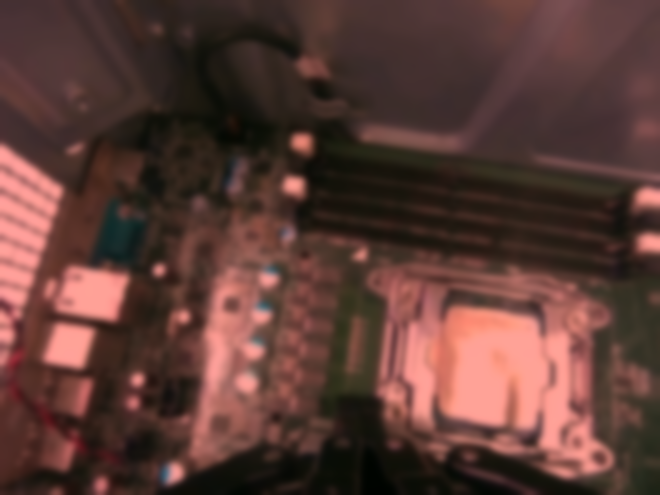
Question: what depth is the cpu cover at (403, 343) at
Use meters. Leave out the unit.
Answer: 0.168

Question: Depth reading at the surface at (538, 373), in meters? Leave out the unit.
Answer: 0.164

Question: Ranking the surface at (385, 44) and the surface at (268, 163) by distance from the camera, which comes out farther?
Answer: surface at (268, 163)

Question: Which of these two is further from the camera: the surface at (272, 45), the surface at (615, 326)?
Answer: surface at (615, 326)

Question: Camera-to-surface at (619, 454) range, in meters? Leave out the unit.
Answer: 0.164

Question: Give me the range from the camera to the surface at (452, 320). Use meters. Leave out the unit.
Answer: 0.169

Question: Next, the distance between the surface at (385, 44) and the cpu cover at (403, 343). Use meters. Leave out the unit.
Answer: 0.110

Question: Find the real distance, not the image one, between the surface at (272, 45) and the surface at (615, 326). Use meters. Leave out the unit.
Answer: 0.177

